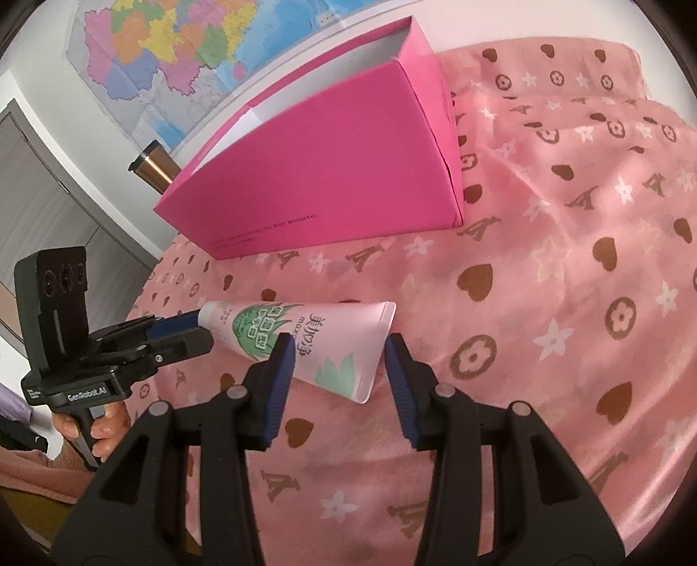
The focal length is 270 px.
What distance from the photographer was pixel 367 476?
0.095 metres

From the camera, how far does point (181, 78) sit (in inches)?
14.16

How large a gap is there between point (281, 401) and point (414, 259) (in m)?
0.109

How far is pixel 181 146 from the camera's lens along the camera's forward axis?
0.543 meters

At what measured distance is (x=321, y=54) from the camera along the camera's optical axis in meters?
0.290

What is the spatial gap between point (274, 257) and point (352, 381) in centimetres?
15.5

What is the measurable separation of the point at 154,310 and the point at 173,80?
46.1cm

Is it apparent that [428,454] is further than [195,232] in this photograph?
No

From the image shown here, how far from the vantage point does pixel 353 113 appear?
10.8 centimetres

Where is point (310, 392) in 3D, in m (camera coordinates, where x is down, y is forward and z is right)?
(0.067, 0.140, -0.015)

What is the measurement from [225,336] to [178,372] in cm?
11.5

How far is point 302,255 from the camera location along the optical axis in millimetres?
222

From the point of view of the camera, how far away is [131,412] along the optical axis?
0.231 m

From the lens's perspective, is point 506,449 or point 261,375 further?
point 261,375

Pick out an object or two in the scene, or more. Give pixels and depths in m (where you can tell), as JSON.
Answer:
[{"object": "wall map", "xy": [174, 52]}, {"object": "tube", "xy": [323, 344], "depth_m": 0.129}, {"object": "copper tumbler", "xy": [153, 172], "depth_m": 0.419}]

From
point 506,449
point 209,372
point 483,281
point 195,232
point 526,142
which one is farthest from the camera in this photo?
point 195,232

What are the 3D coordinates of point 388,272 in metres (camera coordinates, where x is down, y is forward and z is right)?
(-0.001, 0.161, 0.031)

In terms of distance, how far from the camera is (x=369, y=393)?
0.121 metres
